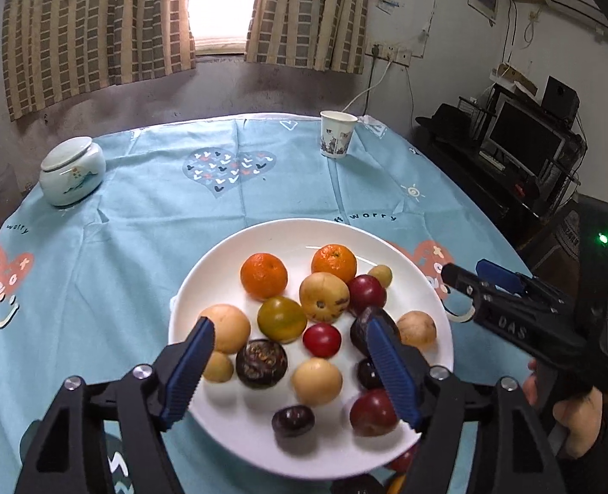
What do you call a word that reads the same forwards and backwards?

A palindrome

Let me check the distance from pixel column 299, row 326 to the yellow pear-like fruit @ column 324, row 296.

33 millimetres

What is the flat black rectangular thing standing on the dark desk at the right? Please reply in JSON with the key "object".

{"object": "computer monitor"}

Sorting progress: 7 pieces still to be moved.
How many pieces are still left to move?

7 pieces

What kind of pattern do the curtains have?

The curtains have vertical stripes, with bands of small rectangular blocks running down them.

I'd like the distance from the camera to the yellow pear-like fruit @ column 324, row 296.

219 millimetres

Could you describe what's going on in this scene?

A white plate holding an assortment of round produce sits on a table covered with a light blue printed cloth, with gripper fingers reaching in from the bottom. A lidded jar and a paper cup stand farther back, and a hand holds another black gripper on the right. Behind the table are a curtained window and a dark desk with computer equipment.

